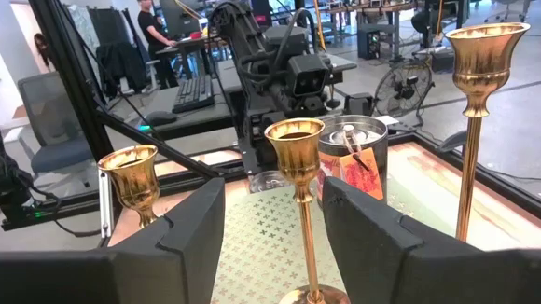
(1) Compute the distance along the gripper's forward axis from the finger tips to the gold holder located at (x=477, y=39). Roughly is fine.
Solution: 55 mm
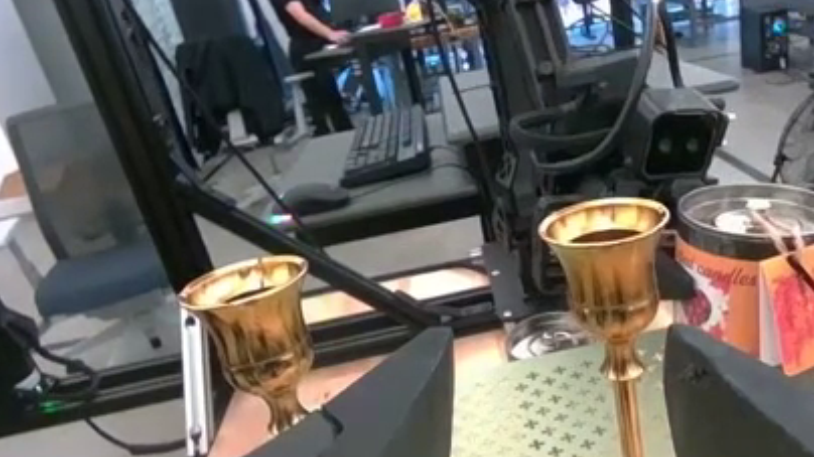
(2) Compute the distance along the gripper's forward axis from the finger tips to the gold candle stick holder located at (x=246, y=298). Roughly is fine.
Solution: 47 mm
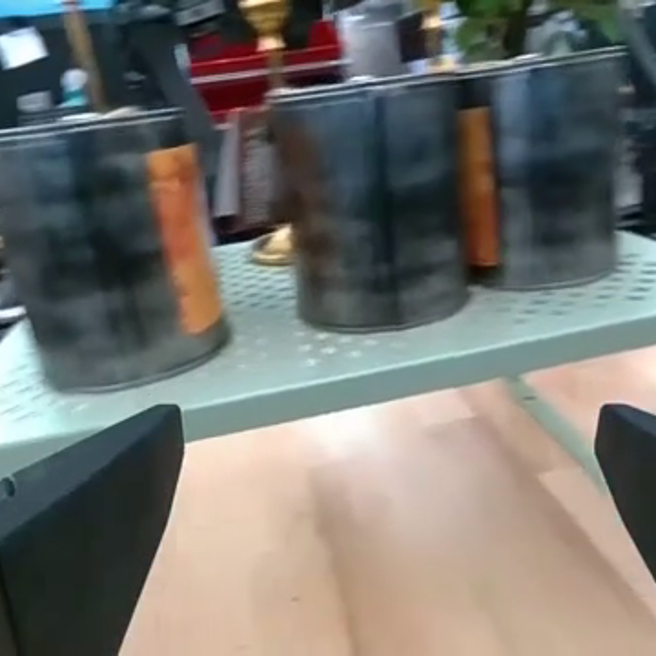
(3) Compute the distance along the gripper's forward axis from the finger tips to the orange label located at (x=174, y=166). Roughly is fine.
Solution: 113 mm
